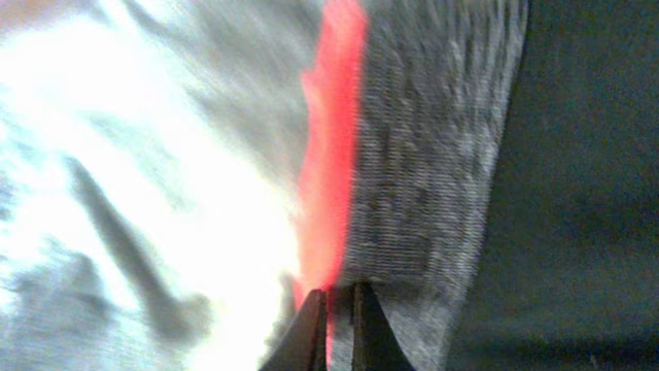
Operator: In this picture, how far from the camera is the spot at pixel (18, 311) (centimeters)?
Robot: 14 cm
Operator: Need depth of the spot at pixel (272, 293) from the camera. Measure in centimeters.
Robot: 14 cm
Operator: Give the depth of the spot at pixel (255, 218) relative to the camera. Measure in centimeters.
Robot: 14 cm
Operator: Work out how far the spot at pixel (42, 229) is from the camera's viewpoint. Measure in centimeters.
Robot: 14 cm
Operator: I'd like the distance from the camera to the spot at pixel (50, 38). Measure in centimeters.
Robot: 12 cm
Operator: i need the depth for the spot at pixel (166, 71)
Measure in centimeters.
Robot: 13 cm
